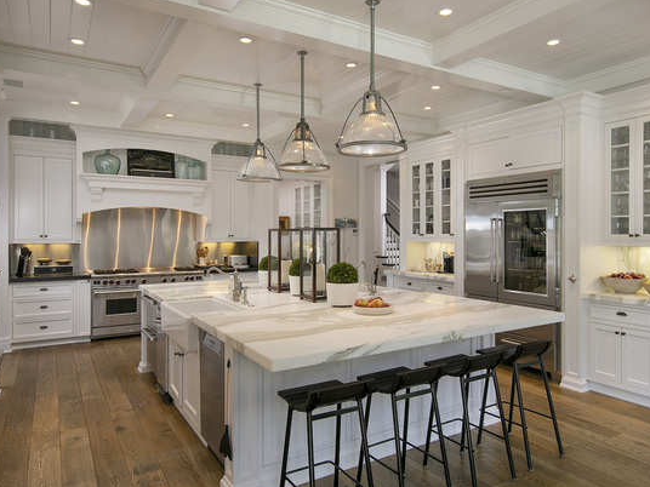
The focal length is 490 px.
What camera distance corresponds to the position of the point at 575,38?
3.69 meters

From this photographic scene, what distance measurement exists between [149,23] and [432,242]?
4.31 m

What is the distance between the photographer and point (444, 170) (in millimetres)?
5777

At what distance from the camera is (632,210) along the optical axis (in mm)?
4063

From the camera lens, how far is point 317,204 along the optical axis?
29.4 ft

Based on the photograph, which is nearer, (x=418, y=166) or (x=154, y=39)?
(x=154, y=39)

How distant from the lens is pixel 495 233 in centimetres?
498

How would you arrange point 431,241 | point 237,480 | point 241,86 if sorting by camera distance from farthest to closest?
point 431,241 > point 241,86 > point 237,480

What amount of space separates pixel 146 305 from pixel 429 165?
3626 millimetres

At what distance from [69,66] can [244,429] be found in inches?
143

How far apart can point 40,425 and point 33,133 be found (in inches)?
159

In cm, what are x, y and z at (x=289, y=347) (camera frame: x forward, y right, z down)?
(225, -16, 47)

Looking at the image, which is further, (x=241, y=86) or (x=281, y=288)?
(x=241, y=86)

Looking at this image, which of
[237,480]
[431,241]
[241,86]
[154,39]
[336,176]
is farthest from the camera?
[336,176]

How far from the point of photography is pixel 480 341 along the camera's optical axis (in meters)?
3.63

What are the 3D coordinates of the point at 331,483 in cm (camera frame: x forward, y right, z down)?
(281, 4, 137)

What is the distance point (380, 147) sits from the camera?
10.2 ft

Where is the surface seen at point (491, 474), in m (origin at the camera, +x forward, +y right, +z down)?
(2.84, 0.98, 1.36)

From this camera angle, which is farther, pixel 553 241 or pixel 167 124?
pixel 167 124

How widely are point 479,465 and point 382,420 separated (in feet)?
2.11

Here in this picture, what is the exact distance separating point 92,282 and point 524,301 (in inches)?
205

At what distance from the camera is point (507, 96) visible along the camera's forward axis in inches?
187

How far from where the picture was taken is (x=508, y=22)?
3.25m
